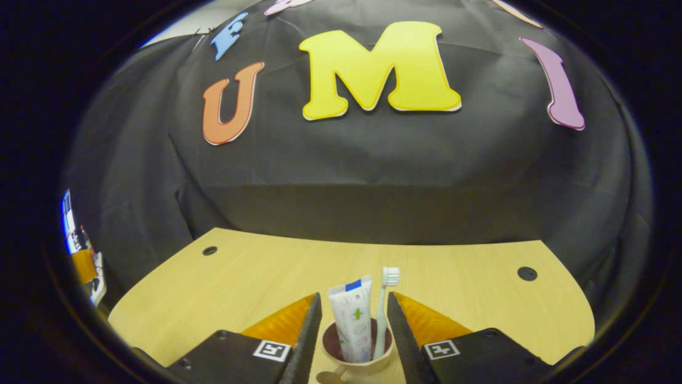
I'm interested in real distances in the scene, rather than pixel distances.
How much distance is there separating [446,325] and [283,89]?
1.977ft

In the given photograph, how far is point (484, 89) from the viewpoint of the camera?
1.035 ft

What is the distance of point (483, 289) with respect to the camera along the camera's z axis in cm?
25.4

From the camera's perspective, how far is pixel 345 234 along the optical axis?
52.0cm

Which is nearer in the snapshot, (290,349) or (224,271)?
(290,349)

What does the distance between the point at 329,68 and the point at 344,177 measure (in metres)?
0.325

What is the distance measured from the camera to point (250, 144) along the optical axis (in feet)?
1.733

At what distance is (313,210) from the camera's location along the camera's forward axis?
1.715 feet

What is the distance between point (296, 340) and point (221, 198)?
2.196 feet

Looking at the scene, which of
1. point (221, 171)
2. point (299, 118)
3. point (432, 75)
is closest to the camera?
point (432, 75)

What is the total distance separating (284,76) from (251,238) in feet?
1.781

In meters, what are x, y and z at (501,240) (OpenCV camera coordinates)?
(0.445, 0.142, 0.402)

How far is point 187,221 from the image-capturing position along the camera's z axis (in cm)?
70.8

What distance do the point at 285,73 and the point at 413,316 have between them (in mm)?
622

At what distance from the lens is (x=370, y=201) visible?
47.2 centimetres

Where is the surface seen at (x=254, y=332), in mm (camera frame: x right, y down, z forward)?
(-48, 81, 71)

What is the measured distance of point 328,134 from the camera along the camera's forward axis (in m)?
0.459

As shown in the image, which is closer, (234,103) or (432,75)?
(432,75)

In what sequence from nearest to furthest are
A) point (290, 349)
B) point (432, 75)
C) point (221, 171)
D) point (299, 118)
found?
1. point (290, 349)
2. point (432, 75)
3. point (299, 118)
4. point (221, 171)

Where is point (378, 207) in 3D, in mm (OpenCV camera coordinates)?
(89, 41, 472)

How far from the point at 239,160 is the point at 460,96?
0.629m

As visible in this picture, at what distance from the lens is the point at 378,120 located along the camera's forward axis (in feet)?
1.366

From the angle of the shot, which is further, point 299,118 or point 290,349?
point 299,118
